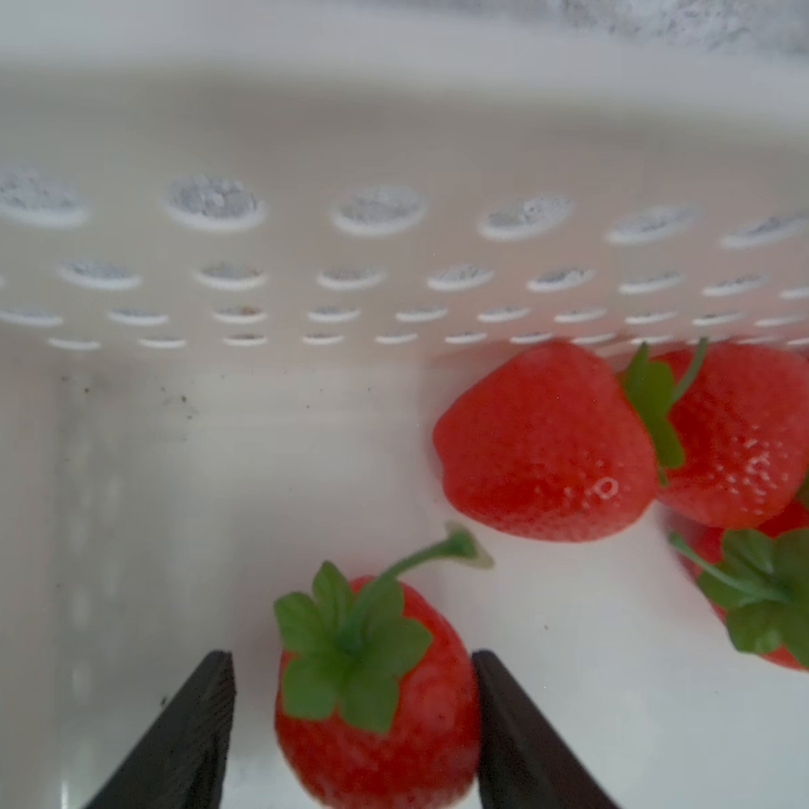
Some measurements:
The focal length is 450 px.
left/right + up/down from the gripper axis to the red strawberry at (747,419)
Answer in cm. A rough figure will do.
right by 8 centimetres / up by 4 centimetres

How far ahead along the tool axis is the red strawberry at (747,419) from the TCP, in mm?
20 millimetres

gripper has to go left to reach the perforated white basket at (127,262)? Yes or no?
yes

